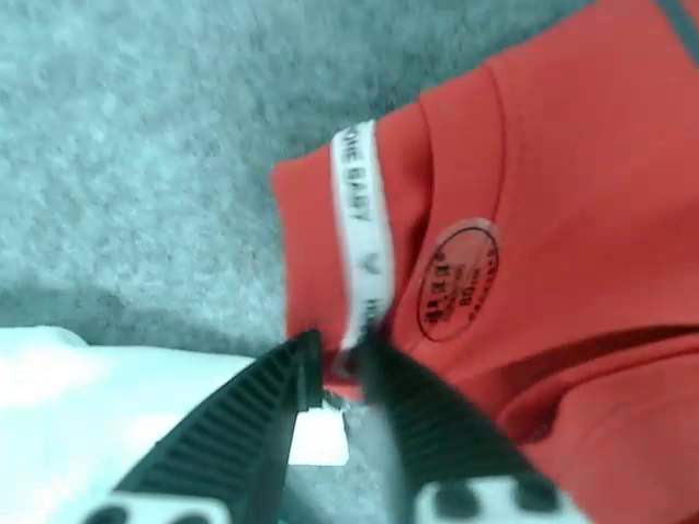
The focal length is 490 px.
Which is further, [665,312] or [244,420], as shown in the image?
[665,312]

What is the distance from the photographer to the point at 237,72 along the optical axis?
0.136 m

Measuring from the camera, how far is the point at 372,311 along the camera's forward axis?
0.393 ft

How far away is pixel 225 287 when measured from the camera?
150 millimetres

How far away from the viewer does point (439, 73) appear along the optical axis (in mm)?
133

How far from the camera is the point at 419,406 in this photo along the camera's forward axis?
0.325 ft

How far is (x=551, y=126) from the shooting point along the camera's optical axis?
11.5 centimetres

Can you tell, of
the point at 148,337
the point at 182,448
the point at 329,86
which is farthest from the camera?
the point at 148,337

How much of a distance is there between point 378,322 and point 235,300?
0.051 meters

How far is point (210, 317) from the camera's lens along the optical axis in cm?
15.3

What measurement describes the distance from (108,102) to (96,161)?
0.056 ft

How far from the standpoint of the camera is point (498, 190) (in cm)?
11.6

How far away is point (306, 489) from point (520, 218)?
0.112 metres

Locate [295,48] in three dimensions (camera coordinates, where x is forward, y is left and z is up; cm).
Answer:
(13.4, 1.4, 5.7)

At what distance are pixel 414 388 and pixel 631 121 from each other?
0.079m

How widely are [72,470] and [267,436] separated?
62 mm

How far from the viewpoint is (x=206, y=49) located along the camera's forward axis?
0.443 ft

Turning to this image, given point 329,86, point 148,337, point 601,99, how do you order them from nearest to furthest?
1. point 601,99
2. point 329,86
3. point 148,337

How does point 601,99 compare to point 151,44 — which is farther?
point 151,44

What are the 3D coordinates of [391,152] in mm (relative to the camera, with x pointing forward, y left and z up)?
(114, -10, 25)

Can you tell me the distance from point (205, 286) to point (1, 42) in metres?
0.089

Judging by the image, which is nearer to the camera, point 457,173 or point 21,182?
point 457,173

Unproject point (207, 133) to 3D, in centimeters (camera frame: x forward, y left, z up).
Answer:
(14.0, 4.0, 3.6)
